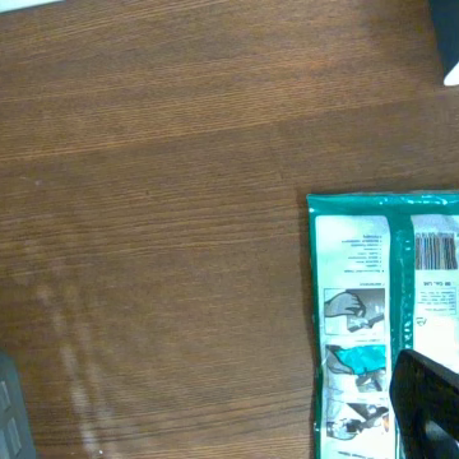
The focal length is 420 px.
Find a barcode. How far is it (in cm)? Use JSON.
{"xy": [434, 242], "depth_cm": 34.7}
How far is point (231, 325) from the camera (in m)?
0.373
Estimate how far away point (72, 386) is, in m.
0.381
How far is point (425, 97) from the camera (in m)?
0.368
